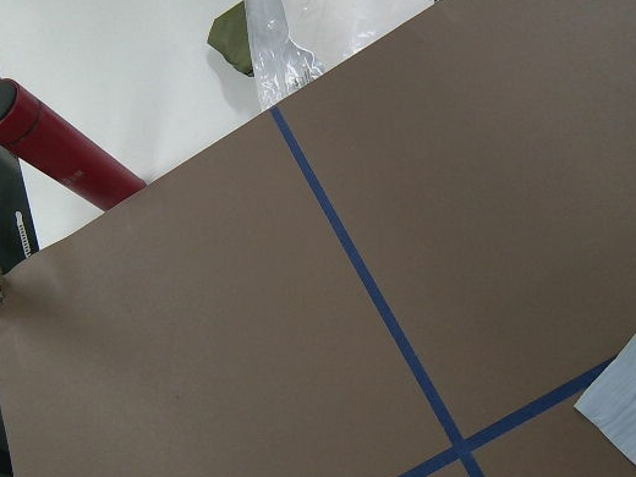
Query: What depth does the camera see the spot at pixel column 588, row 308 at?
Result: ~17.6 inches
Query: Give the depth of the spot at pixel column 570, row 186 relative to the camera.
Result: ~19.3 inches
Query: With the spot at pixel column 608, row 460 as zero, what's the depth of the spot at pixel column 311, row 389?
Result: ~3.8 inches
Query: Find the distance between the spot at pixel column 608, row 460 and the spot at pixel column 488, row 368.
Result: ~4.2 inches
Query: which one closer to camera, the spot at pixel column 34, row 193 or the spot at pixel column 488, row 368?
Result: the spot at pixel column 488, row 368
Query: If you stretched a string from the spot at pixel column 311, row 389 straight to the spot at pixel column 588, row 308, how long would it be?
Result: ~9.5 inches
